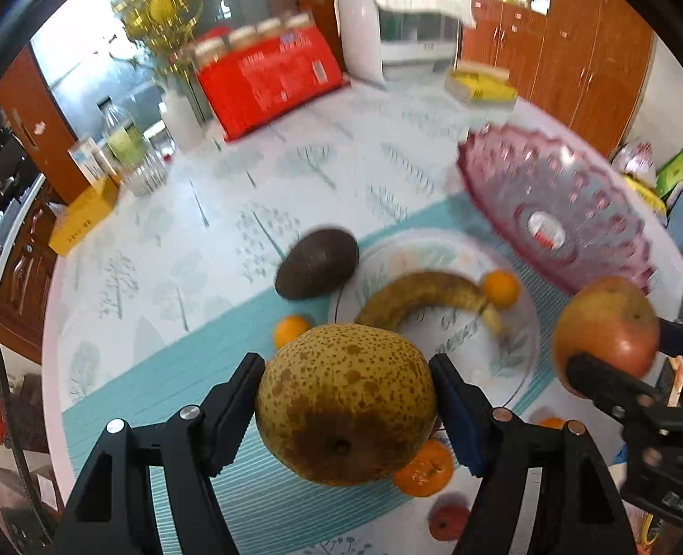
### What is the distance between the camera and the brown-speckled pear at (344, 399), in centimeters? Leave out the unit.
7.7

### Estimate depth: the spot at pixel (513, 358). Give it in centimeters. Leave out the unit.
20.8

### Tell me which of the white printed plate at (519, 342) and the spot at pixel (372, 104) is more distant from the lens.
spot at pixel (372, 104)

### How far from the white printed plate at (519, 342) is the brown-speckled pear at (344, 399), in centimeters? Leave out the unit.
21.5

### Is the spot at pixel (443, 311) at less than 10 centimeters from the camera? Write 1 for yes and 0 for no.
0

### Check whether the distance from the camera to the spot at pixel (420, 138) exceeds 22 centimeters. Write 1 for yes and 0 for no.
1

